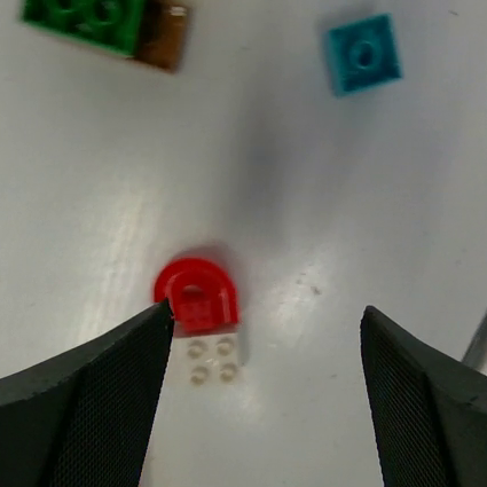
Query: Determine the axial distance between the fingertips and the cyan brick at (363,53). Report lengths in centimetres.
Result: approximately 13.5 centimetres
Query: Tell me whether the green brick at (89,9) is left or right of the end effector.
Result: left
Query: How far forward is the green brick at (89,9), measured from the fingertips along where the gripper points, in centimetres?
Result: approximately 12.1 centimetres
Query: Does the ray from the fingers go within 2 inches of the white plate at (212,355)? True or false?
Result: false
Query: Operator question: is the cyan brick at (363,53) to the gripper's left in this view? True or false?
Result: false
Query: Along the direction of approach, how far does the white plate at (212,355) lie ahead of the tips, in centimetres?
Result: approximately 3.5 centimetres
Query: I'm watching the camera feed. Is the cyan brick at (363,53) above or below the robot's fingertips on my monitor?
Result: above
